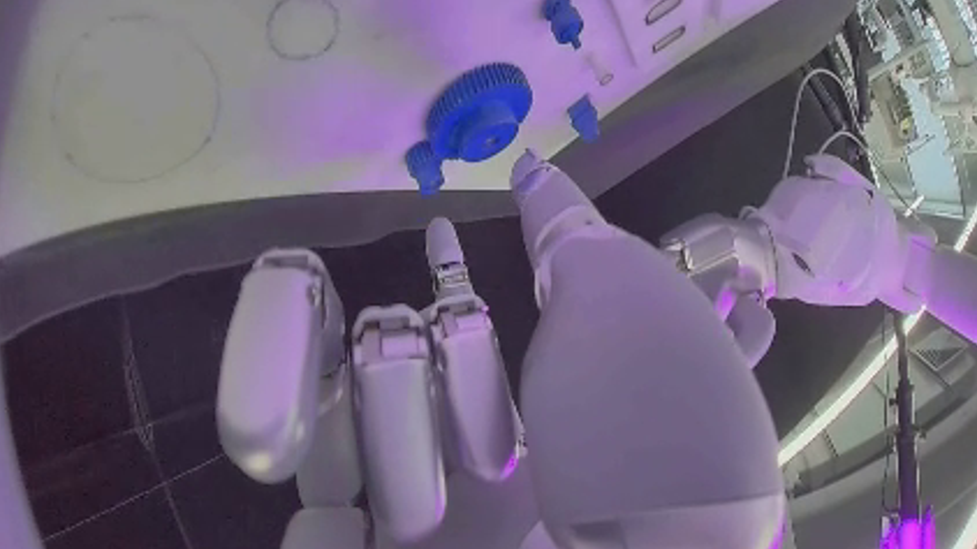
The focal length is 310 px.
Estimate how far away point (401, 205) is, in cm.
23.8
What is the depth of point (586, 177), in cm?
48.8
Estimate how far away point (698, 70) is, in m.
0.272
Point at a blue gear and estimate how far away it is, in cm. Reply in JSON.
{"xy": [478, 116], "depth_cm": 14.8}
